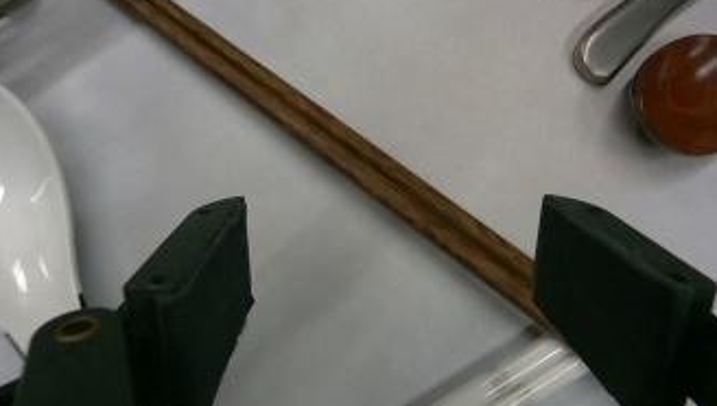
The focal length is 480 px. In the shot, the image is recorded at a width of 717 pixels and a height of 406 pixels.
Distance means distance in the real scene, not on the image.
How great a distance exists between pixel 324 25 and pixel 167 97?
0.183 feet

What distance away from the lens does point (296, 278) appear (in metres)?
0.14

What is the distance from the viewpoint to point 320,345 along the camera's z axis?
0.453ft

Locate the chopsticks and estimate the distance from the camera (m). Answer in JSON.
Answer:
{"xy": [328, 138], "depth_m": 0.147}

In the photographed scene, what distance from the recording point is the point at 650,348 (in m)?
0.06

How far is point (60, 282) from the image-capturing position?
12.3cm

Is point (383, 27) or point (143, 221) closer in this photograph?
point (143, 221)

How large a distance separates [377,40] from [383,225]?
2.47 inches

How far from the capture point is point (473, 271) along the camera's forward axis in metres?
0.15

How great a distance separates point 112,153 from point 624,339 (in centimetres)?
13.4

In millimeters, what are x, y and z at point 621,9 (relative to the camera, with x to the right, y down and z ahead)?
(95, -70, 170)

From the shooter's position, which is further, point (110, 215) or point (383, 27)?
point (383, 27)

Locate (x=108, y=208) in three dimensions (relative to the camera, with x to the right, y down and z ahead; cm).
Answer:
(-7.1, 0.2, 13.4)

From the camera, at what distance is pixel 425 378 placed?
0.14 metres

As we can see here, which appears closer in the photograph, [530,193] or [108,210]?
[108,210]

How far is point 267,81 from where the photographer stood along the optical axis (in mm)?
148

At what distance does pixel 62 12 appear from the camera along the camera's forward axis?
141 mm

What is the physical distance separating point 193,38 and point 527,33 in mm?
115

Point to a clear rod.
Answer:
(482, 391)
